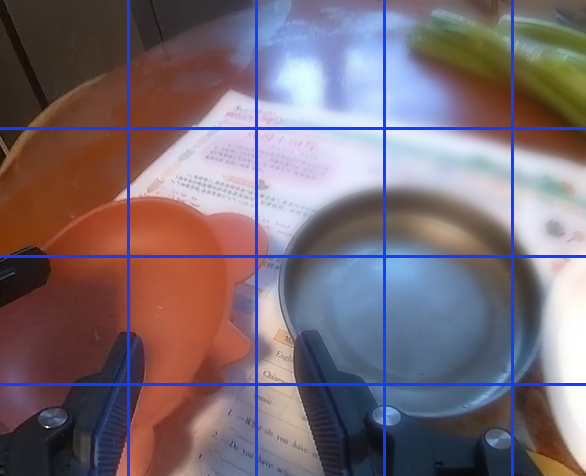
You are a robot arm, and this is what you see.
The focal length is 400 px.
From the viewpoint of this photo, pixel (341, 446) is 3 in away.
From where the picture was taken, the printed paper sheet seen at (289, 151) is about 12 in away.
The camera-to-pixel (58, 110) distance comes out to 19 in.
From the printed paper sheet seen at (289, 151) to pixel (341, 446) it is 10 in.
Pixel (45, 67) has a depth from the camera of 36 in.
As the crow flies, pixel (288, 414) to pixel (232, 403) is 1 in.
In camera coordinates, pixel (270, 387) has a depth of 7 in.
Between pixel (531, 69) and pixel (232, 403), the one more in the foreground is pixel (232, 403).
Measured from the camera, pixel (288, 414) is 6 in away.
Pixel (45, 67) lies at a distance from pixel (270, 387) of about 46 in.
